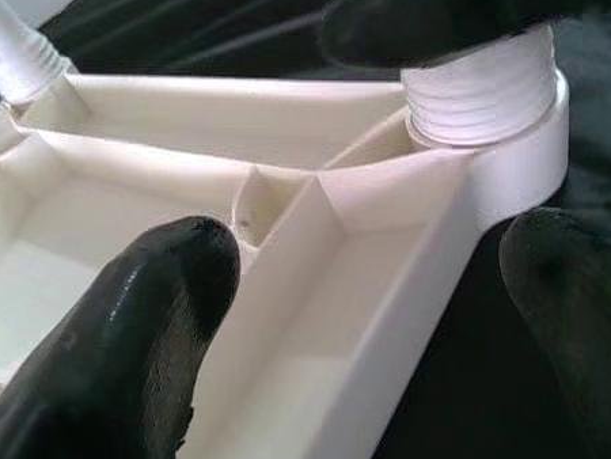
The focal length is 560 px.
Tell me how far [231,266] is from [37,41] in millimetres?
321

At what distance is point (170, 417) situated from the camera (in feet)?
0.24

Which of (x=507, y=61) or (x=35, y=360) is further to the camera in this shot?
(x=507, y=61)

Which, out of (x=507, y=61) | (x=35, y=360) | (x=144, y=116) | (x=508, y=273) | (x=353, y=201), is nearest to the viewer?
(x=35, y=360)

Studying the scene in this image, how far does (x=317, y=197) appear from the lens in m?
0.19

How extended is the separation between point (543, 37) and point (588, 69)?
0.310 ft

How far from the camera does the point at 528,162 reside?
0.584ft

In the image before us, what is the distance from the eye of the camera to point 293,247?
7.38 inches

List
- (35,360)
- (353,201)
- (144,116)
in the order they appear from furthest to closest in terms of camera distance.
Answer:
(144,116) > (353,201) > (35,360)

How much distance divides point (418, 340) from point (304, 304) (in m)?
0.04

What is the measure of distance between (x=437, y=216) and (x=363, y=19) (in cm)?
6.3

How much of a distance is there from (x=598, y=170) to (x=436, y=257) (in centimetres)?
8.2

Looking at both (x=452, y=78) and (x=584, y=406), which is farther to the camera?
(x=452, y=78)

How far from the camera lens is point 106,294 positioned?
0.231 ft

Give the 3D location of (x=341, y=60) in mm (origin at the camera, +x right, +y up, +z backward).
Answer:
(10, 47, -152)

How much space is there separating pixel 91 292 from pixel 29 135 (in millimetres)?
290

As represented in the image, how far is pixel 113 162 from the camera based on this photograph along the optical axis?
0.931 ft

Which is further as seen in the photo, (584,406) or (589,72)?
(589,72)

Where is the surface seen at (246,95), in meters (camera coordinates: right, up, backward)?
(-0.027, 0.063, -0.258)

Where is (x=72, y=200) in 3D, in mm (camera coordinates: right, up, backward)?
(-124, 16, -298)

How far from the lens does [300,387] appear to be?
0.17 meters

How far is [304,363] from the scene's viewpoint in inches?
6.86

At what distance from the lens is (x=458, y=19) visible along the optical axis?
130 millimetres
